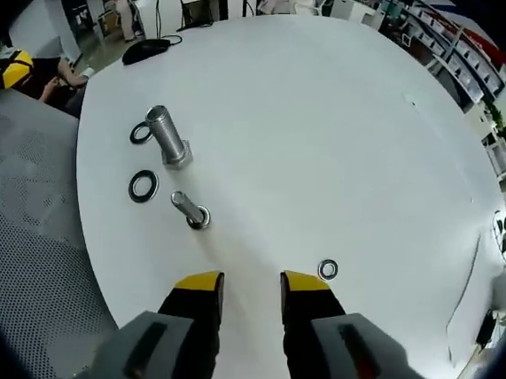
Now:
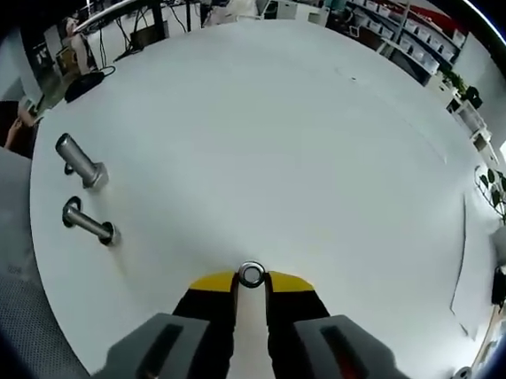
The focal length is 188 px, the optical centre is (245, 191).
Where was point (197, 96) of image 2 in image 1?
[283, 92]
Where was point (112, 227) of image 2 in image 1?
[205, 212]
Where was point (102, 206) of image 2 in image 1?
[188, 187]
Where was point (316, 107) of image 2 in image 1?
[384, 130]
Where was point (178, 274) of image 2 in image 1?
[269, 262]
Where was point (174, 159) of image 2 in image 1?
[268, 154]
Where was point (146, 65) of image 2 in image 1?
[219, 44]
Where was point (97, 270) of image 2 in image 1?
[175, 252]
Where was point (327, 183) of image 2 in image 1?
[386, 203]
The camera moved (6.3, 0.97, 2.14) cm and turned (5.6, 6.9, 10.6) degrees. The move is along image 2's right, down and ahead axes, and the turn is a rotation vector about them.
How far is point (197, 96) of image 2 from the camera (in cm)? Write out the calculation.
Match in image 1: (283, 92)
Lens distortion: too large to triangulate
Depth ≈ 21.7 cm
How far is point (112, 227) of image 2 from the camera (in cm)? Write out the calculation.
Match in image 1: (205, 212)
Lens distortion: too large to triangulate
Depth ≈ 12.3 cm
